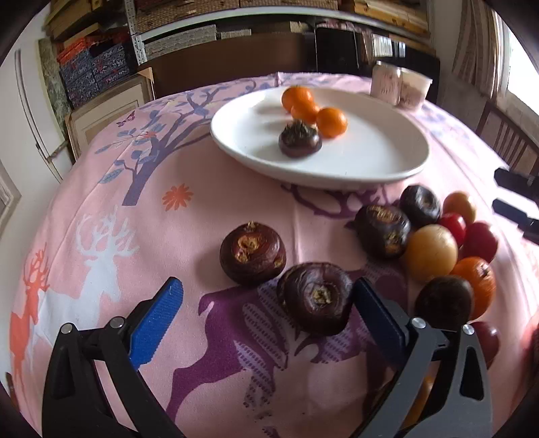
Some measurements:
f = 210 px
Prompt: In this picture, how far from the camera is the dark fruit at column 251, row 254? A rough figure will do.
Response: Around 5 inches

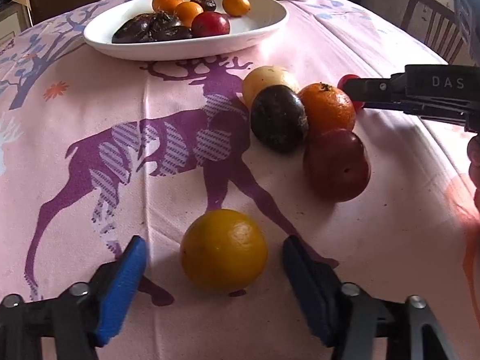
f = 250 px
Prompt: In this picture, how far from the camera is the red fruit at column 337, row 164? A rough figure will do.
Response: Around 5 inches

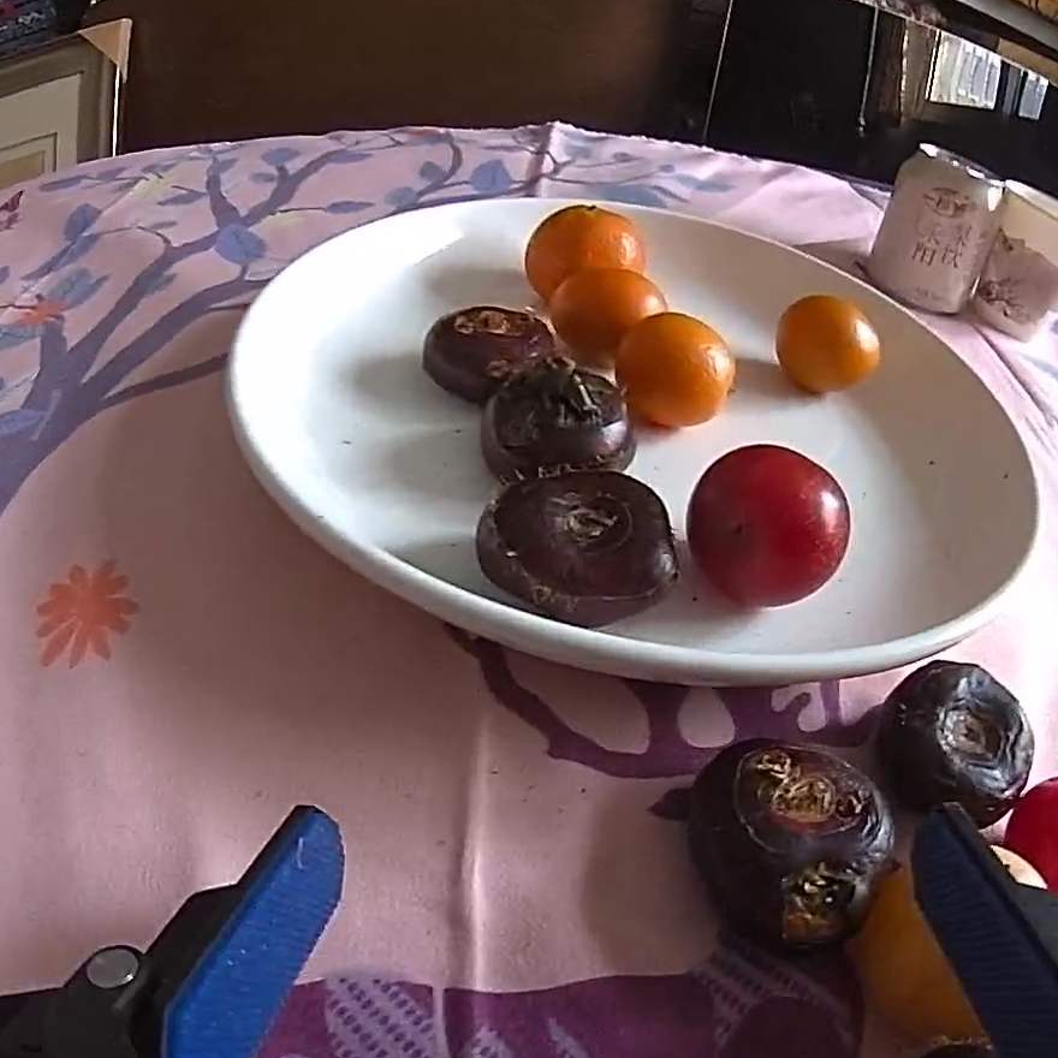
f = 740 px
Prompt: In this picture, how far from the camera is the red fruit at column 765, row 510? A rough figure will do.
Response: Around 6 inches

